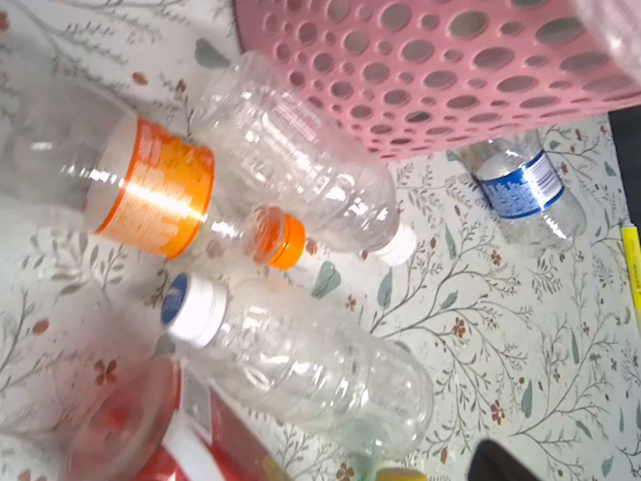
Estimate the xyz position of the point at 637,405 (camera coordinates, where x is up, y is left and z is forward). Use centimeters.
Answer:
(-16.8, -34.5, 63.6)

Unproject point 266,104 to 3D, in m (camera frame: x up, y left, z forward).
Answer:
(0.067, 0.029, 0.248)

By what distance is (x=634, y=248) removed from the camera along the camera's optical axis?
688 millimetres

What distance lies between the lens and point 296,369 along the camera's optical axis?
243 mm

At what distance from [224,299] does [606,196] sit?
0.616m

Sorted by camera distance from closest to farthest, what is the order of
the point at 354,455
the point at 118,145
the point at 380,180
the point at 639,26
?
the point at 639,26 < the point at 118,145 < the point at 380,180 < the point at 354,455

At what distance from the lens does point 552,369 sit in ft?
1.722

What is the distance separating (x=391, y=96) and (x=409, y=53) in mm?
31

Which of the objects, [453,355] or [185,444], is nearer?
[185,444]

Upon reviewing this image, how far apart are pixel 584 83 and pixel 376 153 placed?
12.8cm

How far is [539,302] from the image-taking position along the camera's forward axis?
532 mm

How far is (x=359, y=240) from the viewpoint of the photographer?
0.304 m

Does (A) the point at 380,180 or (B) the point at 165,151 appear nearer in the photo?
(B) the point at 165,151

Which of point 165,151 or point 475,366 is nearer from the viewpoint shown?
point 165,151

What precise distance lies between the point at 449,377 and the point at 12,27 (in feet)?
1.253

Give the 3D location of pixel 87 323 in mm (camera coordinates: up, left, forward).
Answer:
(-39, 116, 227)

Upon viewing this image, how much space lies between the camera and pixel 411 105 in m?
0.272

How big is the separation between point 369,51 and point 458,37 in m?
0.046

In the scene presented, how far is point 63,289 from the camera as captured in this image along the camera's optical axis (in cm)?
22.1

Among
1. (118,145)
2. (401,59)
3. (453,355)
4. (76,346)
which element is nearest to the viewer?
(118,145)

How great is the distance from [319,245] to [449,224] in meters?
0.157

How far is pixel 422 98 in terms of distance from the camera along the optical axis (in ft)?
0.868

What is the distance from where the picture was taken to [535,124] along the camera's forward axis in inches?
11.10
